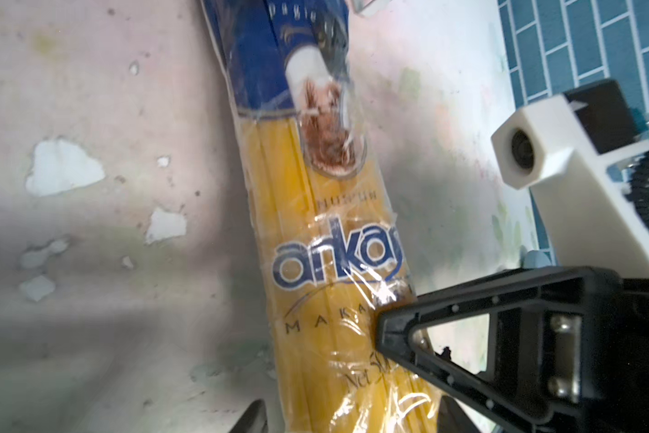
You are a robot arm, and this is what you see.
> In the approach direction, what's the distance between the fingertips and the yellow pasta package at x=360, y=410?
Measured along the approach axis, the fingertips are short of the yellow pasta package at x=360, y=410 by 0.01 meters.
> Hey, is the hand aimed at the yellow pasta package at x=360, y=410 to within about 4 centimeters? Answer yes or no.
yes
